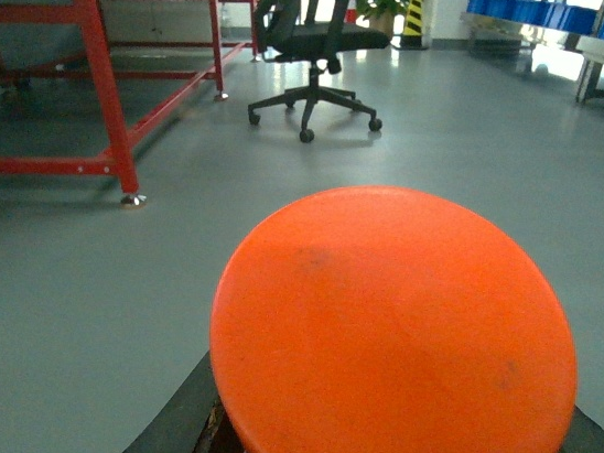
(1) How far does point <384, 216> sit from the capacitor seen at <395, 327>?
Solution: Around 1.7 cm
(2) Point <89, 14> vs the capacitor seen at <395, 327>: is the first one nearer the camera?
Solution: No
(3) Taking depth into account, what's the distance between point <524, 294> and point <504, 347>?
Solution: Around 0.8 cm
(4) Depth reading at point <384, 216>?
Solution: Around 6.8 cm
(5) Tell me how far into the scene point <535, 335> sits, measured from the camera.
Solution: Around 6.1 cm
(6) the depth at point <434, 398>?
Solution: Around 6.0 cm
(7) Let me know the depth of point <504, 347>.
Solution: Around 6.1 cm
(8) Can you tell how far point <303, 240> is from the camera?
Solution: Around 6.6 cm
